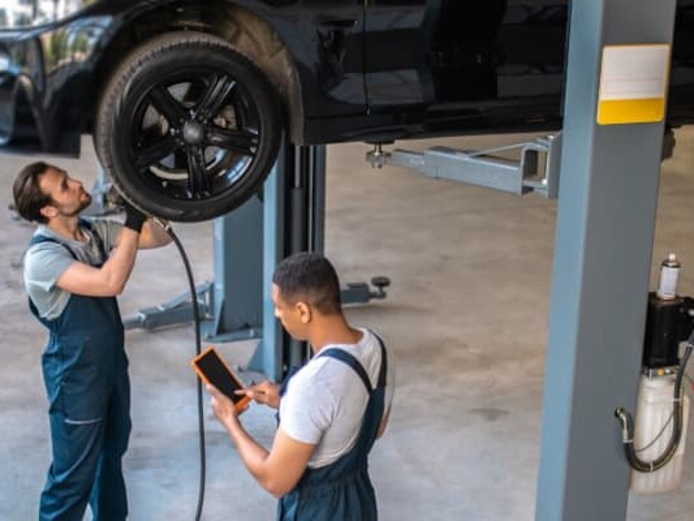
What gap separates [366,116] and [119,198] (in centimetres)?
78

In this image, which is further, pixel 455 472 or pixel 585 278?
pixel 455 472

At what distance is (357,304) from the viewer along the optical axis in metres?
7.27

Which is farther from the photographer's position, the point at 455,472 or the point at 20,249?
the point at 20,249

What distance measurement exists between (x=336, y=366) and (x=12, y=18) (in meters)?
1.44

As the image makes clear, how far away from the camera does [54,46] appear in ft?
12.7

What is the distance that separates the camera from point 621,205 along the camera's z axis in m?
3.49

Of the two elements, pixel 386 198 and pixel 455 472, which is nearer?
pixel 455 472

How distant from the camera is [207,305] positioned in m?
7.01

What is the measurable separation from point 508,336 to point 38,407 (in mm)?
2319

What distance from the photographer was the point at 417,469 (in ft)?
18.0

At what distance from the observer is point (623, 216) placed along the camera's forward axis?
3.50 meters

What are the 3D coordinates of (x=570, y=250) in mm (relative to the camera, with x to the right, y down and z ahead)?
(579, -25, 3532)

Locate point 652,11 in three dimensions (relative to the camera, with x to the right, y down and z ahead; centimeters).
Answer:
(76, -62, 337)

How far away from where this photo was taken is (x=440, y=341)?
22.3 feet

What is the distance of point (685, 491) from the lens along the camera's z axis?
5.34 m

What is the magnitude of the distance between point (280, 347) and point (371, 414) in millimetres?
2721

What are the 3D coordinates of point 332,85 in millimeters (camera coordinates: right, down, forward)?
(-43, -527, 4148)

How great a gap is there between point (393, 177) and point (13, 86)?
6.11m

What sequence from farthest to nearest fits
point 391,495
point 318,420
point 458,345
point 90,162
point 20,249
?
point 90,162 → point 20,249 → point 458,345 → point 391,495 → point 318,420

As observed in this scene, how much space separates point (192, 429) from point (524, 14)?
96.3 inches

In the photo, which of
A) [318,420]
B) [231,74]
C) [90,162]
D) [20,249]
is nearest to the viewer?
[318,420]

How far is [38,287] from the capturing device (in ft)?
14.2
